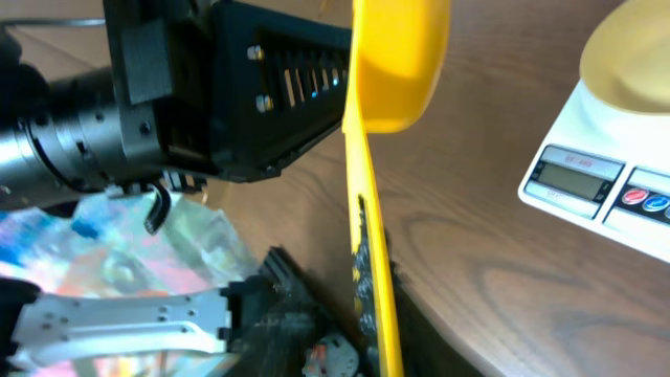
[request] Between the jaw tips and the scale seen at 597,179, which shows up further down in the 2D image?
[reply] The jaw tips
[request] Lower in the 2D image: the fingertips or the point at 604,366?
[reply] The point at 604,366
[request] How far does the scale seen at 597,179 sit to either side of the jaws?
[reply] Right: 23.7 cm
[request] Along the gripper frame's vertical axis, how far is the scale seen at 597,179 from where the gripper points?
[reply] Down: 4.9 cm
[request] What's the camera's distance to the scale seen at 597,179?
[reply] 30.2 cm
